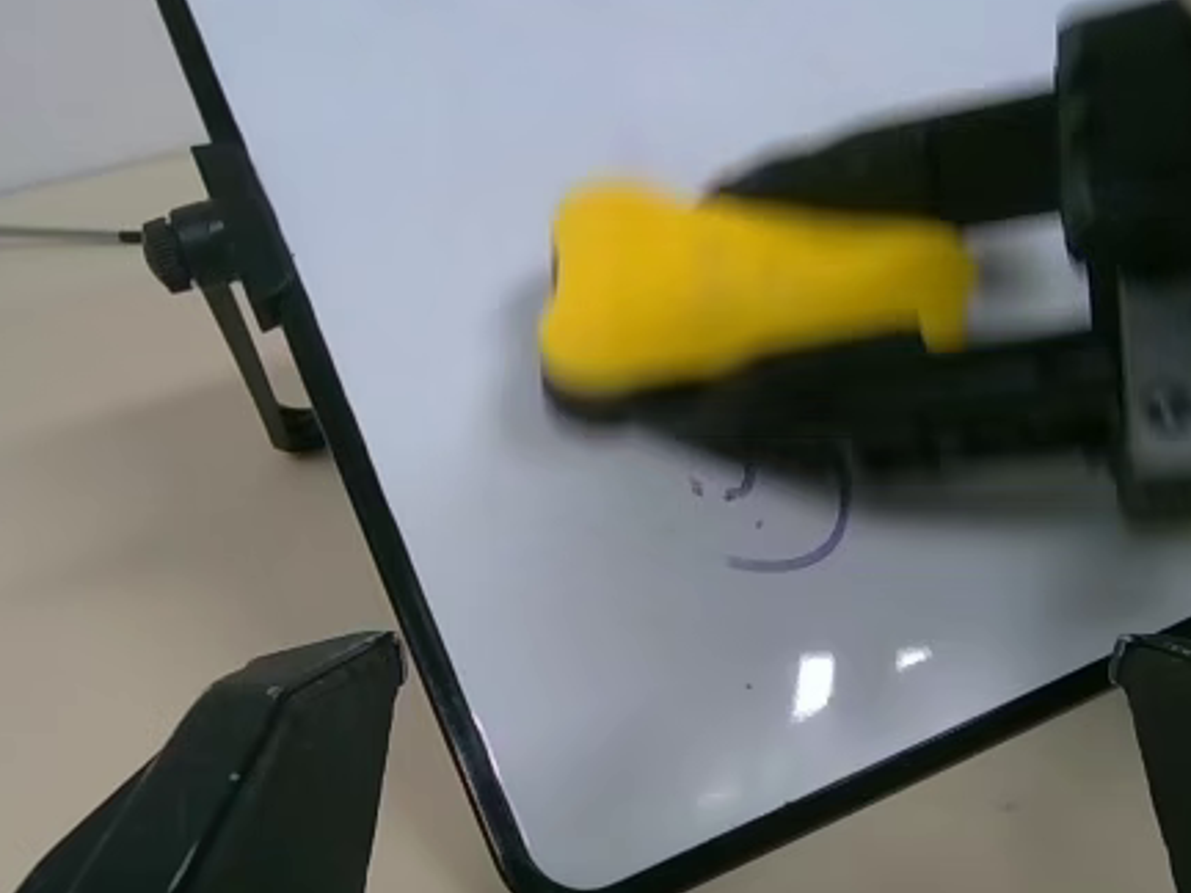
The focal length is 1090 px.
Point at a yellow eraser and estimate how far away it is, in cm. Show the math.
Pixel: (679, 290)
Edges: (555, 289), (971, 289)
Size in the image = 971 - 555 = 416 px
Physical size ≈ 6.9 cm
Distance from the camera = focal length · physical size / size in the image = 1090 · 6.9 / 416 = 18.1 cm
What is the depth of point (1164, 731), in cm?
9.9
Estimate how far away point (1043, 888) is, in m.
0.16
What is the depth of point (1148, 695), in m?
0.10
